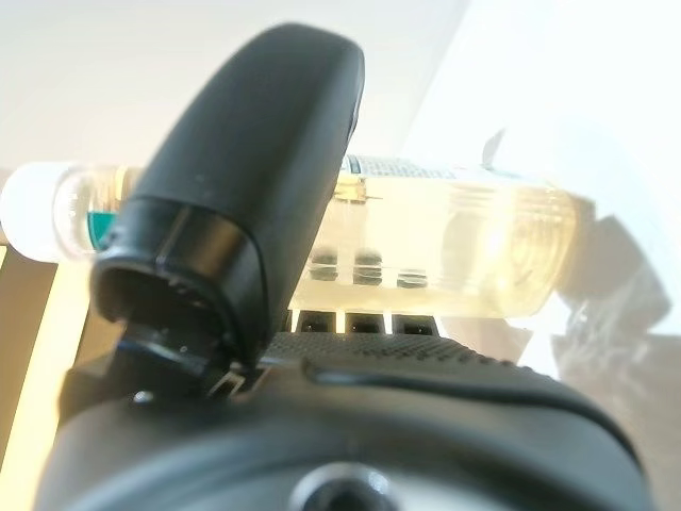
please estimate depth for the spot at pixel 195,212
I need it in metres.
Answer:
Roughly 0.051 m from the viewpoint.
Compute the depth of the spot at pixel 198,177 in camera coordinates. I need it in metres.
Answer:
0.053 m or so.
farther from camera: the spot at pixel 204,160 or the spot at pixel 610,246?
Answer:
The spot at pixel 610,246 is deeper.
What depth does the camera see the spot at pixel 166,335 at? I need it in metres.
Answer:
Roughly 0.058 m.
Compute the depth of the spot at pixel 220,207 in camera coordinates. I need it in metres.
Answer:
About 0.052 m from the camera.
